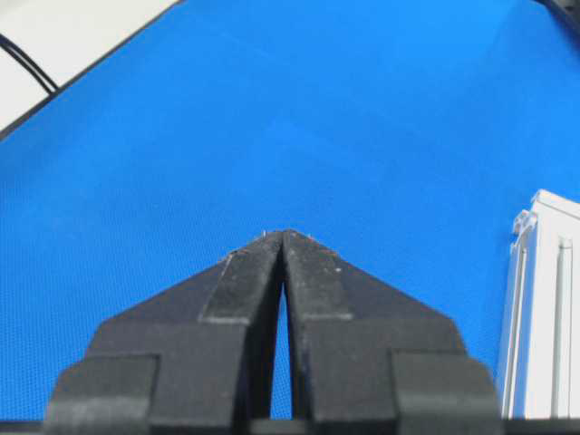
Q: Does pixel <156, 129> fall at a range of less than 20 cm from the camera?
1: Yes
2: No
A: 2
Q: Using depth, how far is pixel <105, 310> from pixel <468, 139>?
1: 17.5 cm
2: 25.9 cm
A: 2
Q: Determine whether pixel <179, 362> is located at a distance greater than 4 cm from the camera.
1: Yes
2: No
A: 1
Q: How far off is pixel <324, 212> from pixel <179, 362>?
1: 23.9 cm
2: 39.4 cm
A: 1
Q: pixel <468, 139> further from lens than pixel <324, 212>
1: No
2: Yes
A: 2
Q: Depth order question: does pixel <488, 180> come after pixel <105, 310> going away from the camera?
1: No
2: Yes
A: 2
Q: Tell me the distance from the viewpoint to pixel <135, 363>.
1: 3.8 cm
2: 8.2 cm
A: 2
